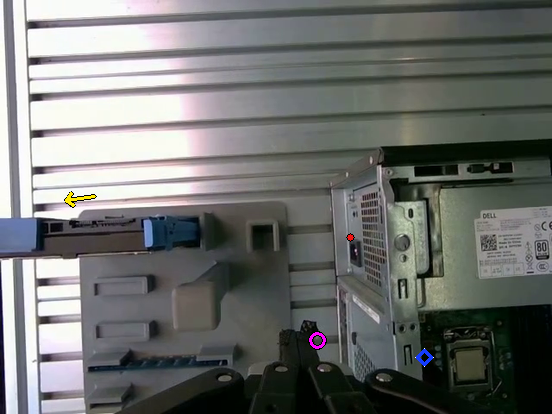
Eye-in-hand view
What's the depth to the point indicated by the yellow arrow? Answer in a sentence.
Measured from the camera, the point indicated by the yellow arrow is 14 inches away.
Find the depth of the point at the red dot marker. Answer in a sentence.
From the viewpoint of this photo, the point at the red dot marker is 13 inches away.
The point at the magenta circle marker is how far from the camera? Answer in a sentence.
The depth at the point at the magenta circle marker is 14 inches.
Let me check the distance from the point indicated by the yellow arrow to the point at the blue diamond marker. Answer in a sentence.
The distance of the point indicated by the yellow arrow from the point at the blue diamond marker is about 16 inches.
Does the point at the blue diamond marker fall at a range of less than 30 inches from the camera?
yes
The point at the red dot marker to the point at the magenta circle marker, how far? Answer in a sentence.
The point at the red dot marker and the point at the magenta circle marker are 5 inches apart.
